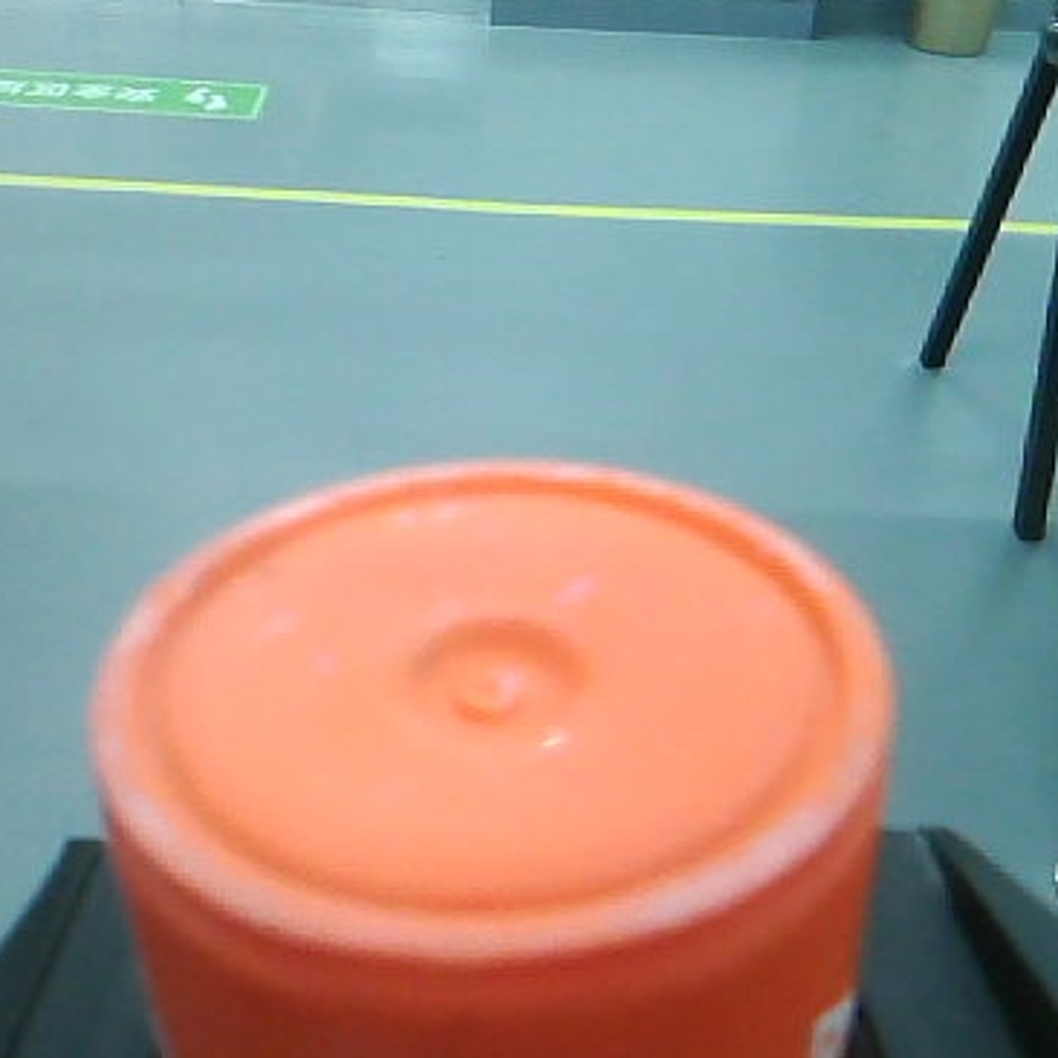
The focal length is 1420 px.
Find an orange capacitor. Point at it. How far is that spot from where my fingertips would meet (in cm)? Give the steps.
Where the fingertips would meet: pixel (492, 890), depth ≈ 12.0 cm
Orange capacitor: pixel (495, 758), depth ≈ 8.9 cm
Forward = object depth - fingertip depth = 8.9 - 12.0 = -3.1 cm
Right of the fingertips ≈ 0.0 cm
Down from the fingertips ≈ -1.6 cm
Total distance = sqrt(forward^2 + right^2 + down^2) = sqrt((-3.1)^2 + 0.0^2 + (-1.6)^2) = 3.5 cm
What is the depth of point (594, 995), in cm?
8.2
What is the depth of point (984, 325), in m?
2.665
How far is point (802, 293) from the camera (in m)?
2.668
